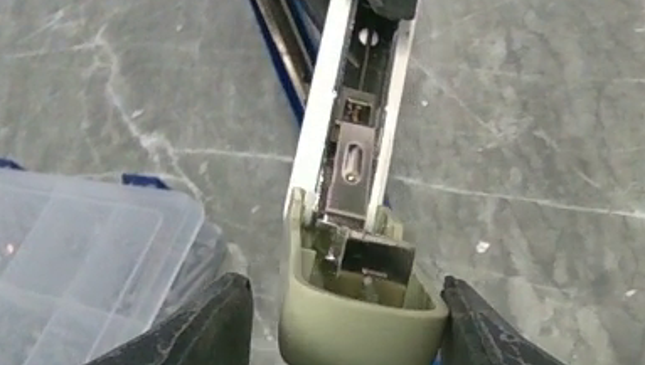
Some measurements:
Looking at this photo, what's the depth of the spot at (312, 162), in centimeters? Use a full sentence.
The range from the camera to the spot at (312, 162) is 20.6 centimeters.
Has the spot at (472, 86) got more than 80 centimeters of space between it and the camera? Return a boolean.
False
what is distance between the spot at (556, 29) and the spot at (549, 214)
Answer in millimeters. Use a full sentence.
A string stretched from the spot at (556, 29) to the spot at (549, 214) would measure 116 millimeters.
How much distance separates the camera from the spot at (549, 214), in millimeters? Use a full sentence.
The camera is separated from the spot at (549, 214) by 324 millimeters.
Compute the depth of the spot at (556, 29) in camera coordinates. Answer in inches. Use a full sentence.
From the viewpoint of this photo, the spot at (556, 29) is 15.1 inches away.
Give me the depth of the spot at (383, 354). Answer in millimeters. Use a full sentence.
The spot at (383, 354) appears at a camera distance of 129 millimeters.
